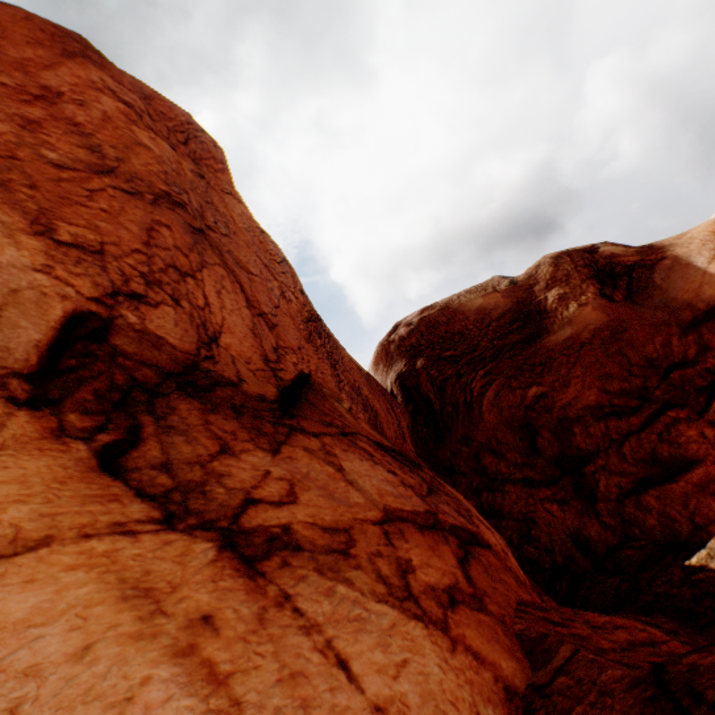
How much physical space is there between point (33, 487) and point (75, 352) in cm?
167

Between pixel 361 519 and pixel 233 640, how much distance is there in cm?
175

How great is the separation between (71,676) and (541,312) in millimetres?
14936

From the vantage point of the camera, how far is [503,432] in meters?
13.0

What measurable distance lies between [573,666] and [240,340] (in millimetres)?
5804

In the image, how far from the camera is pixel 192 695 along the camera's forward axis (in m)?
2.30

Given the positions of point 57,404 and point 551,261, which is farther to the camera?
point 551,261

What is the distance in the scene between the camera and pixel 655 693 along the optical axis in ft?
8.05

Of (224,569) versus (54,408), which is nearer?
(224,569)

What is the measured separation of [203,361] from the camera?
5.88 metres

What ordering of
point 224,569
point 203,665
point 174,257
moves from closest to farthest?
1. point 203,665
2. point 224,569
3. point 174,257

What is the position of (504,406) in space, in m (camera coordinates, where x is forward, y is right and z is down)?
(13.21, 4.72, 1.54)

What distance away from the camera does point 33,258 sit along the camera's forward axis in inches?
181

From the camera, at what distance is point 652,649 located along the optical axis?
3.25 m

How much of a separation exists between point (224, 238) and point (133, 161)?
6.89 ft

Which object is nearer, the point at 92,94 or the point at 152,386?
the point at 152,386

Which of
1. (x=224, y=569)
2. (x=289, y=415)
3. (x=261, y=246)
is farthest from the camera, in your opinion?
(x=261, y=246)

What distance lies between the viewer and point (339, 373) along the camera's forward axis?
9775 mm

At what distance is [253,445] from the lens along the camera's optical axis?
4.72 metres

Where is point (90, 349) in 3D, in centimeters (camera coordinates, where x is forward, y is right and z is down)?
(453, -274, -9)

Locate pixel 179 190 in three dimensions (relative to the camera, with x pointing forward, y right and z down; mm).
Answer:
(7941, -3288, -3126)

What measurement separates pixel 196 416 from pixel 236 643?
2672mm

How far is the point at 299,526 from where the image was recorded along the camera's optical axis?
3.73 meters
